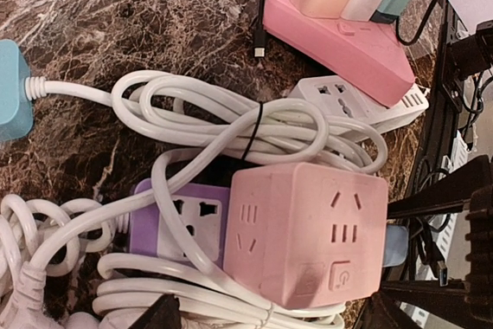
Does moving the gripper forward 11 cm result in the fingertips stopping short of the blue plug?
no
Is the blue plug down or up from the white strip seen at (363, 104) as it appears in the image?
down
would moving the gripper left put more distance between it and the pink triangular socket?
yes
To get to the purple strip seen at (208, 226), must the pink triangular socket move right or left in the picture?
left
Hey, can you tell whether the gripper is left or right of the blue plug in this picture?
left
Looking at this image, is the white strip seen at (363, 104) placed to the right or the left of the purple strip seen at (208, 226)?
right
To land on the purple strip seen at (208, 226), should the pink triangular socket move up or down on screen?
down
